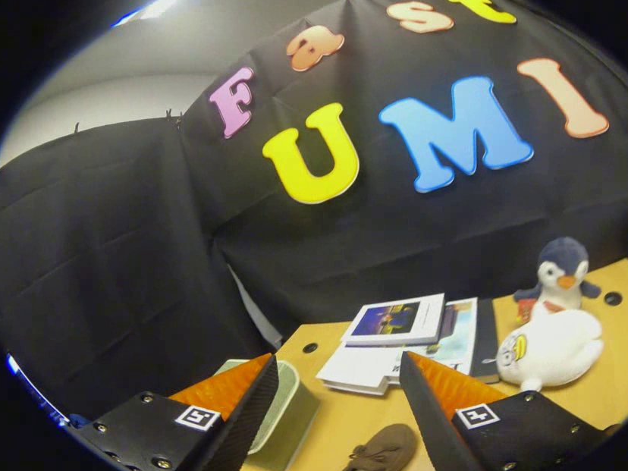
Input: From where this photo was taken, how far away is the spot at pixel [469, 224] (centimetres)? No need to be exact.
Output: 55 cm.
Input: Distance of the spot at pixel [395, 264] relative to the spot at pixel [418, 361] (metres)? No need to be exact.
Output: Just about 0.61 m.
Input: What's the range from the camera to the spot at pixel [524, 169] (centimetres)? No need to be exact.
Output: 42 cm, roughly.
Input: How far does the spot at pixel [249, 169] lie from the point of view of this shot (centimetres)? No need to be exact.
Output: Looks like 90 cm.
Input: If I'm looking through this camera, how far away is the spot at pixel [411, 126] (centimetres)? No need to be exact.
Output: It's 56 cm away.
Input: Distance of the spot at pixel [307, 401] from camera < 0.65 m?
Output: Yes
